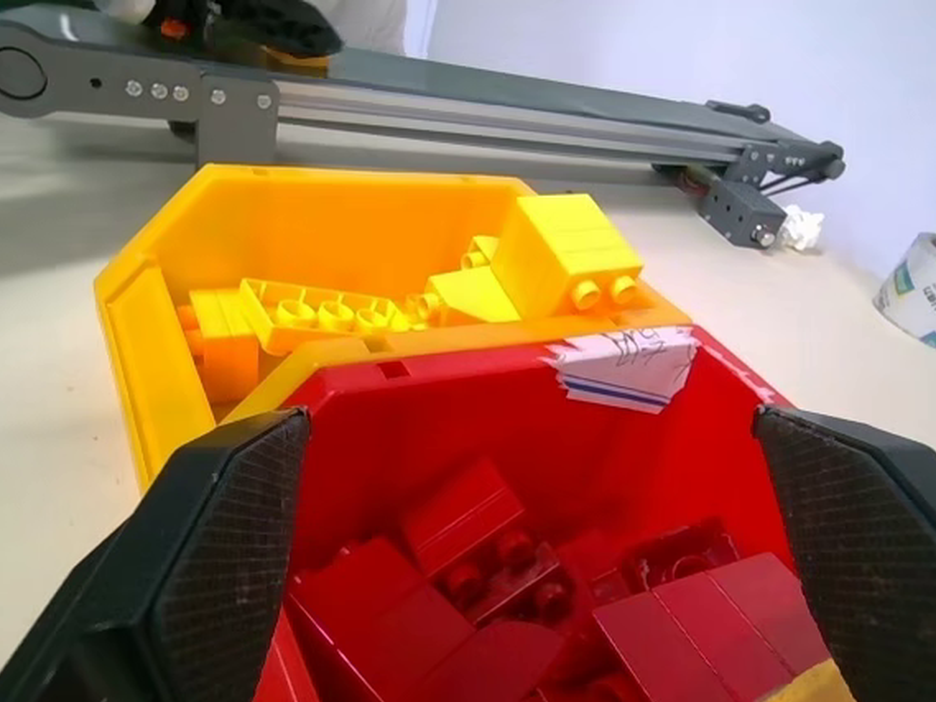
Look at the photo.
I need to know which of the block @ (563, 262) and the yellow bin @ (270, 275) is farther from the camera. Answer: the yellow bin
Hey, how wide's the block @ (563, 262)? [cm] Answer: 4.8 centimetres
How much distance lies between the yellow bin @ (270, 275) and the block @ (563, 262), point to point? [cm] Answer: 11.1 centimetres
